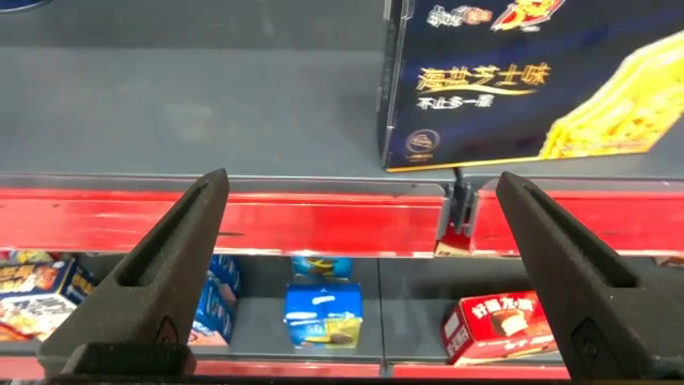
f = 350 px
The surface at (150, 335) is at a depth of 6.9 cm.
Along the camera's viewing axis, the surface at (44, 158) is 20.9 cm out.
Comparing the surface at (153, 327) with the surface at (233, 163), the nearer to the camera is the surface at (153, 327).
